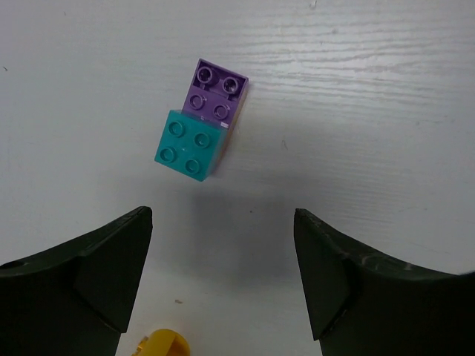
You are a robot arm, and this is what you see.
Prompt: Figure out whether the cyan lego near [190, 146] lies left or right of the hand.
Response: left

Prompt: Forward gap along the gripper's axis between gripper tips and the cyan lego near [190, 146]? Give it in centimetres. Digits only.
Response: 3.6

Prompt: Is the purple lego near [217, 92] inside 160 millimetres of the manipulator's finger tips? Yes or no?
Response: yes

